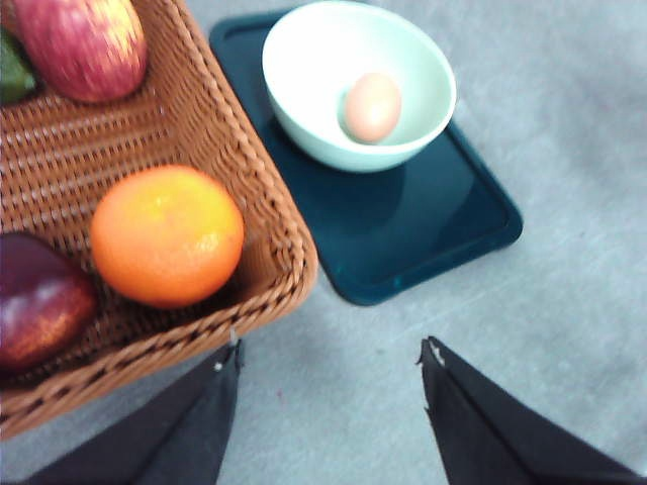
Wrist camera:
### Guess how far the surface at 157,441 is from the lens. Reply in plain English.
Around 7.9cm.

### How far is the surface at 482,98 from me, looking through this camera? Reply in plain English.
I'd say 43.1cm.

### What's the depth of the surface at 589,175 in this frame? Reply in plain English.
Its depth is about 41.4cm.

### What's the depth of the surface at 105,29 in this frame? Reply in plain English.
Its depth is about 27.4cm.

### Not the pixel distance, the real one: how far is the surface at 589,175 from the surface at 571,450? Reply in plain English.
Looks like 39.9cm.

